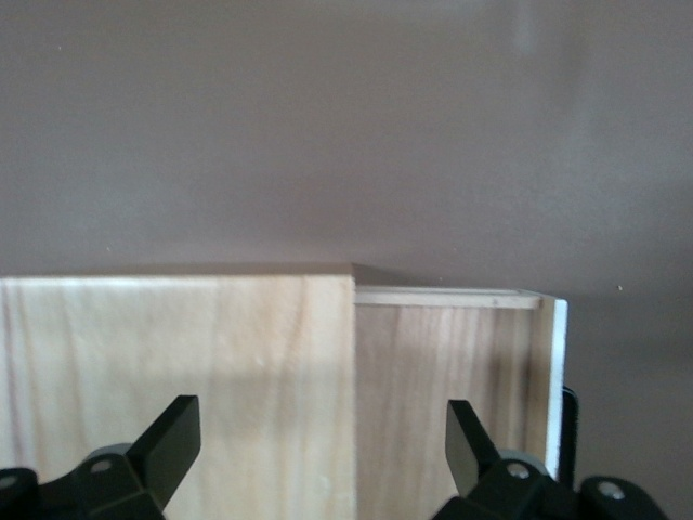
Euclidean the point at (92, 100)–the point at (649, 326) (cm):
69.6
line length the point at (303, 196) to the point at (55, 401) (cm):
30.1
measured depth of the point at (221, 488) (cm):
28.0
distance the point at (221, 488) to the point at (306, 285) (cm):
14.8
distance from camera to the point at (306, 285) (cm):
27.3
the point at (309, 114) depth estimate (cm):
47.7
depth of the point at (649, 326) (cm):
48.5
